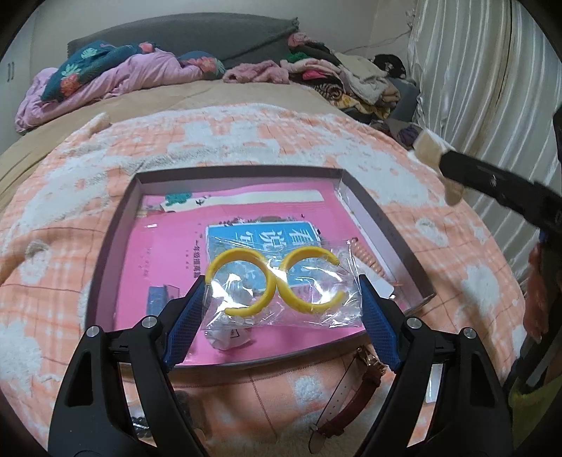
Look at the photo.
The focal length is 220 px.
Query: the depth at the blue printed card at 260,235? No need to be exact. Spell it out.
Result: Twenty-three centimetres.
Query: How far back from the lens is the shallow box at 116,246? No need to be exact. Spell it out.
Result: Seventeen centimetres.
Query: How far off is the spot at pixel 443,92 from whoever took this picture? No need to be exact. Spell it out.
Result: One hundred nine centimetres.
